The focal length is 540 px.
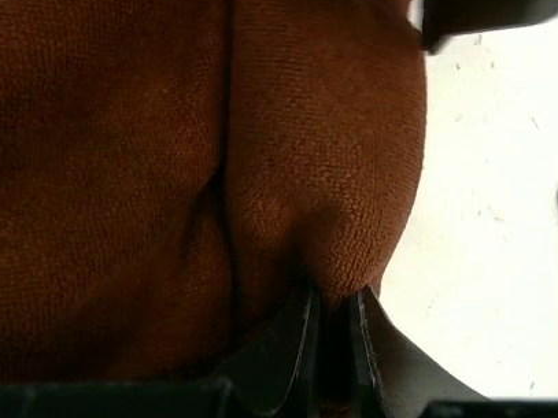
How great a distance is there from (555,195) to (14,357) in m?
0.271

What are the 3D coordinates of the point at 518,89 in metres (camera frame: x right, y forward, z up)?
(0.118, 0.256, 0.059)

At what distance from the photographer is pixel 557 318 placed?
294mm

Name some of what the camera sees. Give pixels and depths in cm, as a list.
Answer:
- brown cloth (96, 125): 12.6 cm

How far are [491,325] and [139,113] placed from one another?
0.199m

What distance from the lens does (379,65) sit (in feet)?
0.455

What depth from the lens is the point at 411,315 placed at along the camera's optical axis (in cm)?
21.6

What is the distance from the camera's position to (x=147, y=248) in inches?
5.19

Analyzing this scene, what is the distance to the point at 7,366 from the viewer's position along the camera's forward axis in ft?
0.386

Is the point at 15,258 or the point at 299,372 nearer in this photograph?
the point at 299,372

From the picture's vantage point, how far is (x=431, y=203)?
0.219m

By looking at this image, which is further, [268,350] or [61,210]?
[61,210]

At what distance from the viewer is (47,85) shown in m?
0.118

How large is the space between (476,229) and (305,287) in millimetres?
136

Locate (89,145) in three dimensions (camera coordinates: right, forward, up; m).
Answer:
(-0.042, 0.125, 0.014)

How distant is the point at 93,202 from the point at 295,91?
2.06 inches

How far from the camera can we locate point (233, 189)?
0.453 feet

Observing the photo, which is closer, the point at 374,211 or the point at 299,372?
the point at 299,372
